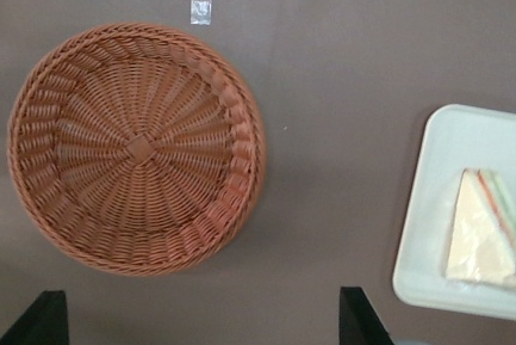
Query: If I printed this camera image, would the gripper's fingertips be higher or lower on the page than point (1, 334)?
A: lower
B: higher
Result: B
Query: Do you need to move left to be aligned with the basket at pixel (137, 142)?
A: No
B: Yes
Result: B
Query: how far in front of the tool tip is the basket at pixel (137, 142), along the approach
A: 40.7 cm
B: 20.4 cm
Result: A
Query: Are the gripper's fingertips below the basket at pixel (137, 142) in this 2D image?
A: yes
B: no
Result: A
